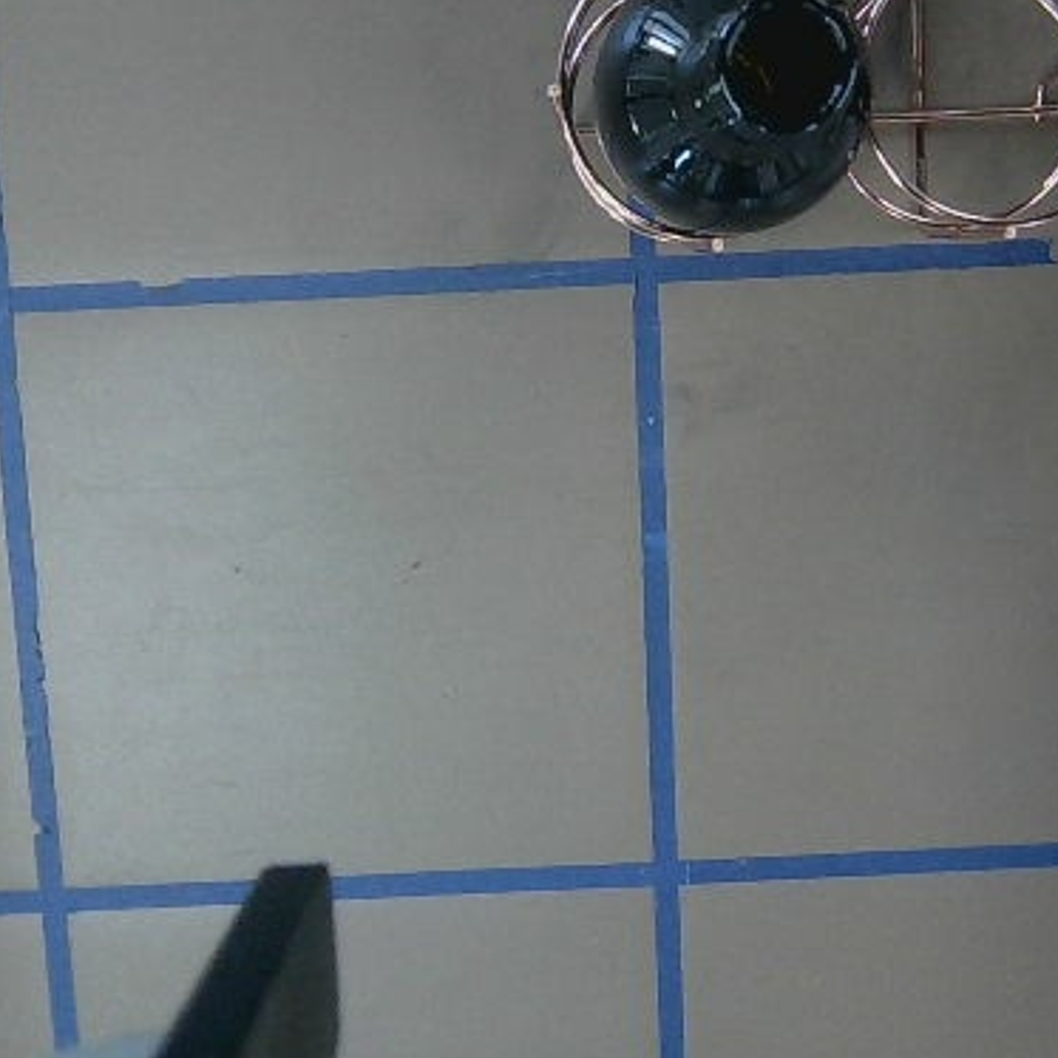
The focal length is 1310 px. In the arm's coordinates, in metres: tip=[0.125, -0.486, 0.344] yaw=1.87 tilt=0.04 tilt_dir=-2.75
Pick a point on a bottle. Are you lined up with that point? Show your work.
Bottle: at (730, 69)
Where the gripper would land: (665, 503)
Error right in the picture ~ 0.007 m
Error up in the picture ~ 0.115 m
Picture right, in the arm's axes = (cos(yaw), sin(yaw)) = (cos(1.87), sin(1.87)) = (-0.295, 0.956)
Picture up, in the arm's axes = (-sin(yaw), cos(yaw)) = (-0.956, -0.295)
Move = error right * picture right + error up * picture up = 0.007 * (-0.295, 0.956) + 0.115 * (-0.956, -0.295) = (-0.112, -0.027) m
New position = tip + move = (0.125, -0.486) + (-0.112, -0.027) = (0.013, -0.513) m
Length of the move = sqrt((-0.112)**2 + (-0.027)**2) = 0.115 m
Lined up (within 0.02 m)? 0.115 >= 0.02, so no
